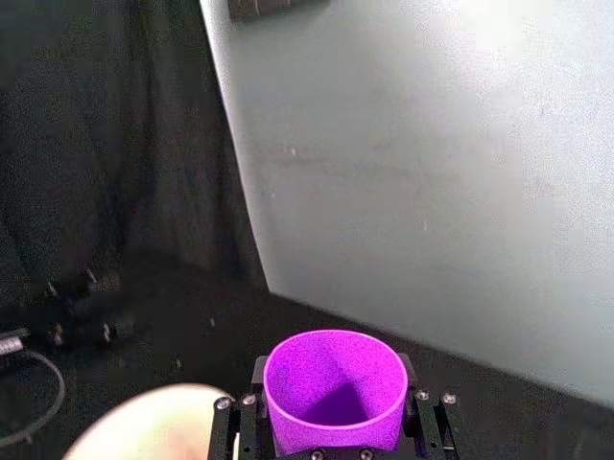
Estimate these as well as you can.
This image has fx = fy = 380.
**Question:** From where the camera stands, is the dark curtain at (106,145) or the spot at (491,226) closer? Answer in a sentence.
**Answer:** Comparing the dark curtain at (106,145) and the spot at (491,226), the smaller distance from the camera belongs to the spot at (491,226).

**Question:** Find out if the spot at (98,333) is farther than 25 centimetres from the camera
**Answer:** Yes

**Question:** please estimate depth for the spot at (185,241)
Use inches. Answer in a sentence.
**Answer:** In camera coordinates, the spot at (185,241) has a depth of 38.8 inches.

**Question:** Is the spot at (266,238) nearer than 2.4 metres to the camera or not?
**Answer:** Yes

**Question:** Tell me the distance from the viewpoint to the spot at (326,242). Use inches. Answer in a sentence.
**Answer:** The z-distance from the camera to the spot at (326,242) is 36.2 inches.

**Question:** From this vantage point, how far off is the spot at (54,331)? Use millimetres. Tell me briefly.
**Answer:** The spot at (54,331) is at a depth of 373 millimetres.

